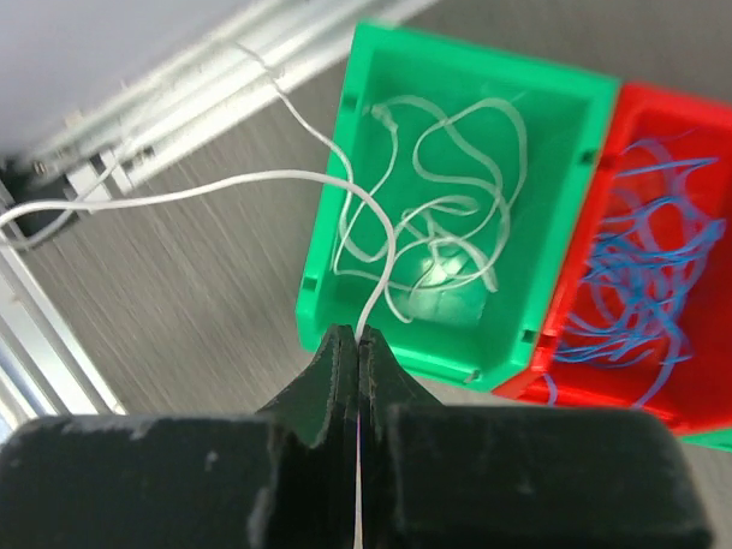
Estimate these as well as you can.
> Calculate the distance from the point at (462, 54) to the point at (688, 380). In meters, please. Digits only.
0.227
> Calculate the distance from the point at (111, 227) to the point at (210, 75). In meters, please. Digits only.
0.125
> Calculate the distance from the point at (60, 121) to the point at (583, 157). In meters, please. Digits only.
0.354
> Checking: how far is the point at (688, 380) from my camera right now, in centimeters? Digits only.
27.4
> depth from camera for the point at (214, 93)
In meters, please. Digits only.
0.310
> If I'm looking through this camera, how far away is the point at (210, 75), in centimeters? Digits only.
32.5
